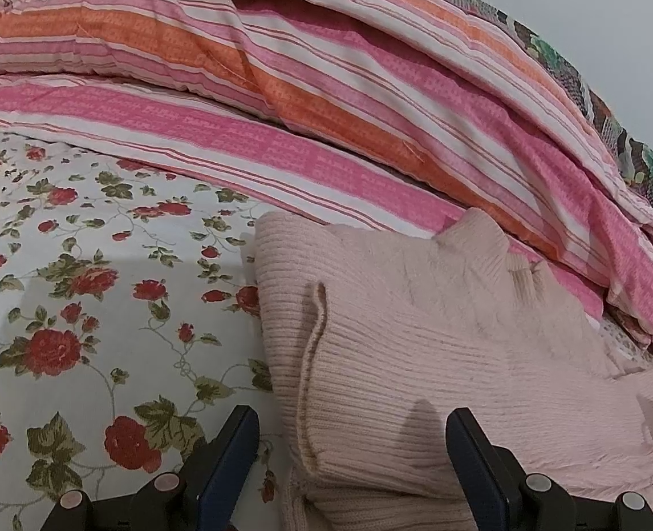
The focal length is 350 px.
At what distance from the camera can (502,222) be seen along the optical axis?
32.9 centimetres

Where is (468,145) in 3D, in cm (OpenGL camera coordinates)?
(12.3, 11.1, -28.4)

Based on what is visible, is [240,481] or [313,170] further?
[313,170]

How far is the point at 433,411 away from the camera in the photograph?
0.363 feet

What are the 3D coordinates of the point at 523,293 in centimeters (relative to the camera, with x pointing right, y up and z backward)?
(16.4, -1.9, -26.0)

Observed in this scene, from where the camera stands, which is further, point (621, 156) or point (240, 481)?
point (621, 156)

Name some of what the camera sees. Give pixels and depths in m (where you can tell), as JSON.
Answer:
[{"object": "flowered bed sheet", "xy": [44, 298]}, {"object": "pale pink knit sweater", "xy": [414, 336], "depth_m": 0.133}]

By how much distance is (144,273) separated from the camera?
139mm

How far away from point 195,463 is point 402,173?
0.302 metres

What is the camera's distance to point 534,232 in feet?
1.074

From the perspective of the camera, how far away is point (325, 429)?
0.311 ft

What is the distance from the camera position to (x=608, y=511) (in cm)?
4.8

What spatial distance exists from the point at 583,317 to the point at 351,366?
0.298 m

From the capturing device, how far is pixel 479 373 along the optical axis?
0.439 feet

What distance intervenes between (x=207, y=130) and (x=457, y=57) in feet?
0.704

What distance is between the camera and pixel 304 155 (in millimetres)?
283

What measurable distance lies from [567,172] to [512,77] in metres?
0.108

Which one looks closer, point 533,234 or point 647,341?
point 533,234
